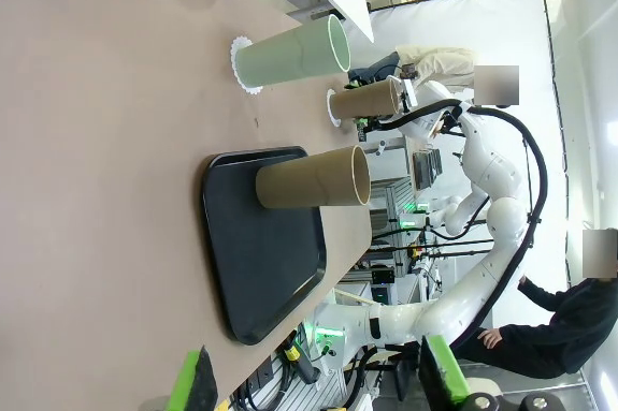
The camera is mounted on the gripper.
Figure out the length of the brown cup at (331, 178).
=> About 16.9 cm, I think.
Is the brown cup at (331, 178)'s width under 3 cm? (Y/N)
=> N
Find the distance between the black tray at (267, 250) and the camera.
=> The depth is 59.5 cm.
